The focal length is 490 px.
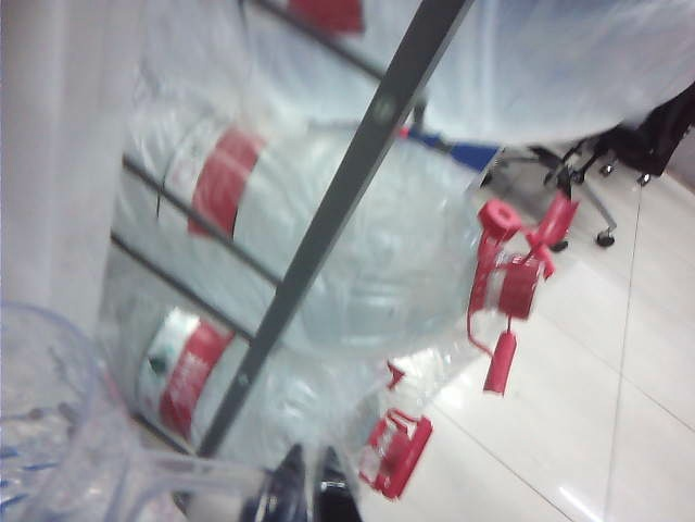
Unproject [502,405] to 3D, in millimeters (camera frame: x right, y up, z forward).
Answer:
(345, -338, 1174)

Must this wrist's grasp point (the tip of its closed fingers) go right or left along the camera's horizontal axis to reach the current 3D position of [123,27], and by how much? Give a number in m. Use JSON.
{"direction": "left", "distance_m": 0.056}

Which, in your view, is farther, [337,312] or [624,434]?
[624,434]

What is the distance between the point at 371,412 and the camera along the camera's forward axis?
682mm

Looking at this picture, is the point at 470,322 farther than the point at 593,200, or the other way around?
the point at 593,200

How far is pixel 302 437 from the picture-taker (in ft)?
2.000

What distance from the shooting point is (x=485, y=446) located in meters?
1.067

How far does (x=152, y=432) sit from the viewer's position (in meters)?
0.706

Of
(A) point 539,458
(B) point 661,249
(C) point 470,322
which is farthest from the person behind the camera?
(B) point 661,249

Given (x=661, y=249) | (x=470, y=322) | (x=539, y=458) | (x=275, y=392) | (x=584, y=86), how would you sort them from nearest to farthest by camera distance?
(x=584, y=86), (x=470, y=322), (x=275, y=392), (x=539, y=458), (x=661, y=249)

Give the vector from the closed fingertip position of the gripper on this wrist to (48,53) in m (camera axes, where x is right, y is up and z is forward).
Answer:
(-0.070, 0.091, 0.031)

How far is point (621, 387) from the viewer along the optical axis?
1.419 metres

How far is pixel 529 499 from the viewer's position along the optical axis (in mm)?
1020

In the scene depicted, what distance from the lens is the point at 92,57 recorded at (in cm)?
13.6

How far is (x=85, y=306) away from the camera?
0.220 meters

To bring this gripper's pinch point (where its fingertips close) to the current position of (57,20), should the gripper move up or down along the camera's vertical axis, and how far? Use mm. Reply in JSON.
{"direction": "up", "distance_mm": 97}

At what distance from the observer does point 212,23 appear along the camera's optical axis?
356mm

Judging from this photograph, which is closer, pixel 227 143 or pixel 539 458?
pixel 227 143

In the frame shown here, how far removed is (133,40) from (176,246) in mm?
363

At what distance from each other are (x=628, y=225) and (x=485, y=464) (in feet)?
5.500

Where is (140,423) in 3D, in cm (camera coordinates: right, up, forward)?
(-31.0, -23.1, 71.1)

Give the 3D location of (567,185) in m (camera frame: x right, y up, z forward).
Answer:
(0.784, 0.287, 1.844)

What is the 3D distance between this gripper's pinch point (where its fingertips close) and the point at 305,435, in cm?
54.7

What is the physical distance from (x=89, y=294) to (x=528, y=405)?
118.1 cm

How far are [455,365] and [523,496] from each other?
409 millimetres

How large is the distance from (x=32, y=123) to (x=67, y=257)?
62mm

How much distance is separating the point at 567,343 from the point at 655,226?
1.332 metres
